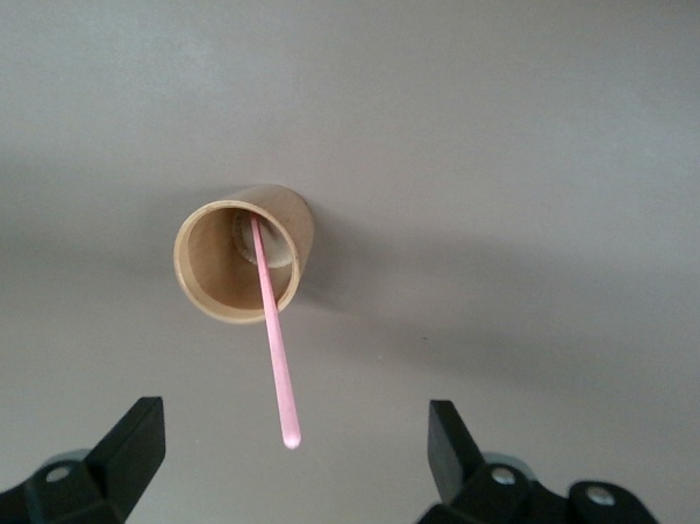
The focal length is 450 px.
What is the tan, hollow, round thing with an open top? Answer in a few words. A wooden-looking cup
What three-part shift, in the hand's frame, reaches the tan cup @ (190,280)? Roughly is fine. 81 mm left, 22 mm up, 136 mm forward
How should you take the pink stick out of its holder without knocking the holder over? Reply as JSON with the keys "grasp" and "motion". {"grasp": "close the fingers gently on the part of the stick that sticks out past the rim", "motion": "draw it slowly out along its own length, without pushing sideways on the rim"}
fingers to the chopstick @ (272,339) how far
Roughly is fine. 106 mm
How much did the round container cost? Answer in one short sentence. I can't tell its price from a photo.
